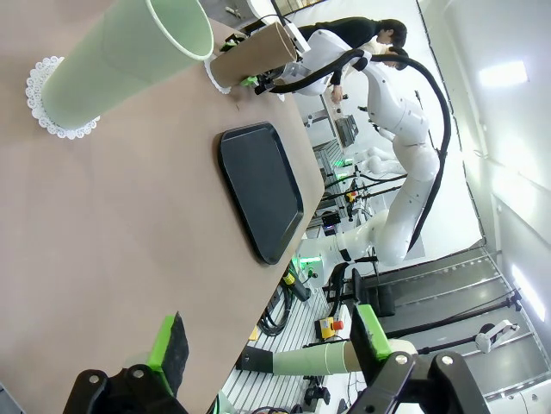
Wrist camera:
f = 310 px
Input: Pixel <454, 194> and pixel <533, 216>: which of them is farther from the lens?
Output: Between pixel <454, 194> and pixel <533, 216>, the object deeper in the scene is pixel <454, 194>.
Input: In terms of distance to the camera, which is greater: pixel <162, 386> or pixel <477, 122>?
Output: In terms of distance to the camera, between pixel <162, 386> and pixel <477, 122> the larger belongs to pixel <477, 122>.
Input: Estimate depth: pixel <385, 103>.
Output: The distance between the lens and pixel <385, 103> is 71.0cm.
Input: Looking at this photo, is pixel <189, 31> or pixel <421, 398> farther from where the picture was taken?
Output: Comparing pixel <421, 398> and pixel <189, 31>, the more distant object is pixel <189, 31>.
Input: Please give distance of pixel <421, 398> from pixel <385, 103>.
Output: In the real scene, pixel <421, 398> and pixel <385, 103> are separated by 74.5cm, point to point.
